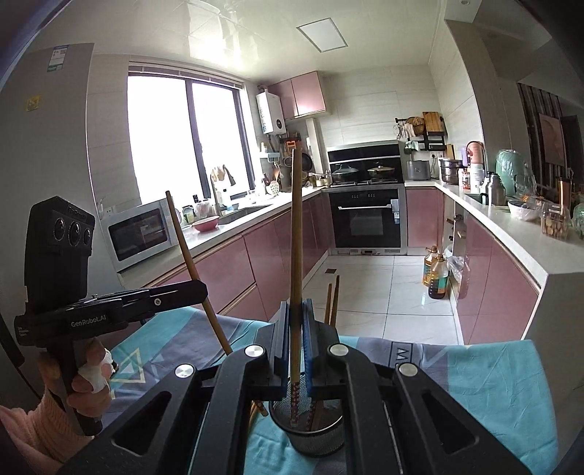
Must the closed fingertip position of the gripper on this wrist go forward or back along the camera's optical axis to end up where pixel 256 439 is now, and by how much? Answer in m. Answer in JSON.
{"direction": "forward", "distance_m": 0.092}

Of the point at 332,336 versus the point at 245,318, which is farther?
the point at 245,318

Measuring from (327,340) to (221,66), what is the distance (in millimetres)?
2449

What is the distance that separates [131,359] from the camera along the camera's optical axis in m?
0.379

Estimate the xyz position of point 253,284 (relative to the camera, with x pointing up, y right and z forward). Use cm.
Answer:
(-19.1, -24.2, 132.9)

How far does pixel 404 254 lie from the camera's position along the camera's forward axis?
2.203 m

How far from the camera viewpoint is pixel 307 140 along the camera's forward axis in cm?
262.2

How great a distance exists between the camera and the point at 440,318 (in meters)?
1.248

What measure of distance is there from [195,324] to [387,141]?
257.2 cm

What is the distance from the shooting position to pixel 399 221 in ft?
6.854

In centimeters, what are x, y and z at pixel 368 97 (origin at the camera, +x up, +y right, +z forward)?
(186.6, 90.3, 209.6)

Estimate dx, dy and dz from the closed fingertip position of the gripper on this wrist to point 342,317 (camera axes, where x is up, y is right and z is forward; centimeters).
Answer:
(-42.6, 35.2, 140.9)

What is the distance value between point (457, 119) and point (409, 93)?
839 millimetres

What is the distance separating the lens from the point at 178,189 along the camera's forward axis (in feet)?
5.041

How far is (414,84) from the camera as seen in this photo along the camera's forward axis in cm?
177.9

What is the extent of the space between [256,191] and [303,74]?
1.581m

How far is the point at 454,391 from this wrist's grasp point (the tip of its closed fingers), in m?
0.296

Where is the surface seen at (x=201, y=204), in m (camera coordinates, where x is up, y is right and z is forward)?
(0.356, -0.672, 1.522)

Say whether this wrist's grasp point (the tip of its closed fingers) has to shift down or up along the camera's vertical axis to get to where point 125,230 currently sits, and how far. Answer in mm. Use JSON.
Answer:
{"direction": "up", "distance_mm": 135}

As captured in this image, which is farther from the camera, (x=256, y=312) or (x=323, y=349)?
(x=256, y=312)

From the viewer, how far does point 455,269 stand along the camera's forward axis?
1.231 metres

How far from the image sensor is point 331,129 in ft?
8.122

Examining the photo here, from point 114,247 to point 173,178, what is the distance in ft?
3.093

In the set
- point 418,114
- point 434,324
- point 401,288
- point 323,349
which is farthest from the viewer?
point 418,114

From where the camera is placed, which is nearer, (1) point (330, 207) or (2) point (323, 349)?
(2) point (323, 349)

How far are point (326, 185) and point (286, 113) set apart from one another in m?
1.042

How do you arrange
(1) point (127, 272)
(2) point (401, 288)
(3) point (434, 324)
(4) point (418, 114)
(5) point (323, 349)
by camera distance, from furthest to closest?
(4) point (418, 114) → (2) point (401, 288) → (3) point (434, 324) → (1) point (127, 272) → (5) point (323, 349)
